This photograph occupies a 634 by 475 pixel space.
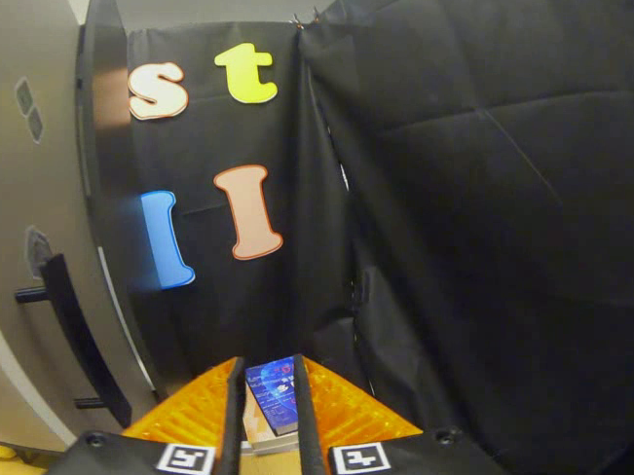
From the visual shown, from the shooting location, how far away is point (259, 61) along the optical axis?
0.913m

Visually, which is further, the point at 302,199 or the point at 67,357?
the point at 302,199

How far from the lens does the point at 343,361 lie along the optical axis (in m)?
1.052

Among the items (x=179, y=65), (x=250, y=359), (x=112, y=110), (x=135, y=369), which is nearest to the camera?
(x=135, y=369)

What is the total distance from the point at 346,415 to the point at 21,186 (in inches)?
9.22

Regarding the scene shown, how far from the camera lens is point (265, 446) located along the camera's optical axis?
20.70 inches

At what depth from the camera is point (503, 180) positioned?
496mm

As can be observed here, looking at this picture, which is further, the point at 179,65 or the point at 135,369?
the point at 179,65

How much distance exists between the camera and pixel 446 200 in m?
0.635

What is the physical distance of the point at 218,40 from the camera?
844 mm

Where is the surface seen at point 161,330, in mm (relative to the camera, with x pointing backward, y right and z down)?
(-484, -272, 193)

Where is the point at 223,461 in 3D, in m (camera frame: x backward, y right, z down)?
(-0.060, -0.021, 0.069)

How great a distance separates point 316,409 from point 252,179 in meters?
0.899

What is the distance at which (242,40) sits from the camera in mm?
881

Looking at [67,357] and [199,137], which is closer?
[67,357]

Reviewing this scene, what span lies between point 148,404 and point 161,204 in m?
0.617

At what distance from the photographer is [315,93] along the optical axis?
0.967m

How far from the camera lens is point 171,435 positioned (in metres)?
0.071

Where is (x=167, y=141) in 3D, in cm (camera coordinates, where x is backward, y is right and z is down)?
(-79.5, -42.7, -32.1)

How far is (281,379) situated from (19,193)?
27.81 inches

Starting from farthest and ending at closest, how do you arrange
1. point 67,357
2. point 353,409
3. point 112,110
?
point 112,110
point 67,357
point 353,409

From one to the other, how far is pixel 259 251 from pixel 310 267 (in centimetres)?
18.6

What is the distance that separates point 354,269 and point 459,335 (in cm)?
44.6
